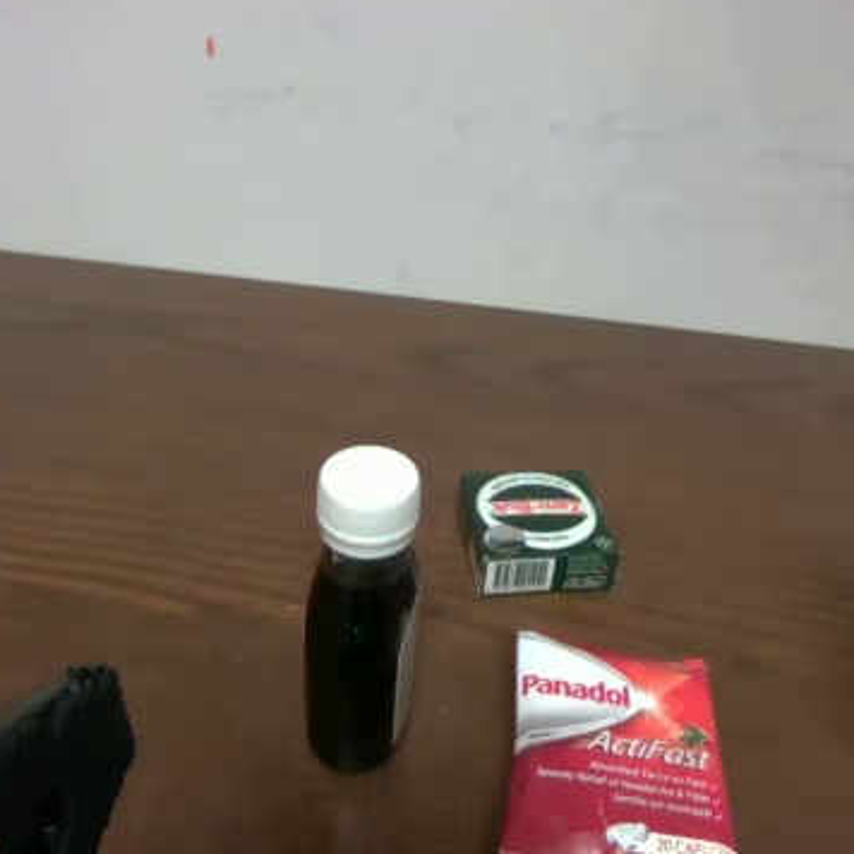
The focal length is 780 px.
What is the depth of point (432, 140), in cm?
54.7
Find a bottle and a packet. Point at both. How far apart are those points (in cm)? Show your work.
Bottle: pixel (363, 600), depth ≈ 22.9 cm
Packet: pixel (620, 792), depth ≈ 23.4 cm
Gap in the image plane ≈ 9.7 cm
Depth gap = 23.4 - 22.9 = 0.5 cm
Distance = √(gap in the image plane² + depth gap²) = √(9.7² + 0.5²) = 9.7 cm
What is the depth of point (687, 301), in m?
0.598
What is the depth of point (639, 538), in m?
0.392
